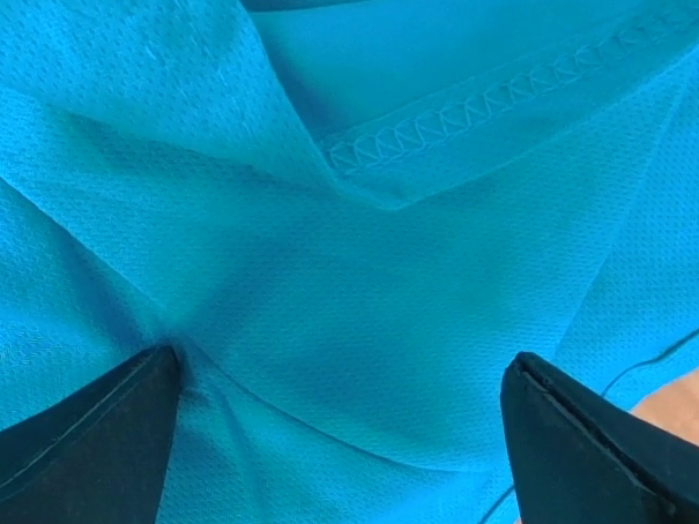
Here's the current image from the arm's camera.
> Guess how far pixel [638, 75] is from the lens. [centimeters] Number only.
14.0
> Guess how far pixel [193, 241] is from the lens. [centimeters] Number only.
13.6
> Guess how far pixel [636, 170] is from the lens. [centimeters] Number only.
15.2
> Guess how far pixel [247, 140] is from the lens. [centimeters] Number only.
12.7
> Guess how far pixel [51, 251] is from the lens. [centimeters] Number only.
13.2
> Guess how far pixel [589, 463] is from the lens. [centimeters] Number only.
9.6
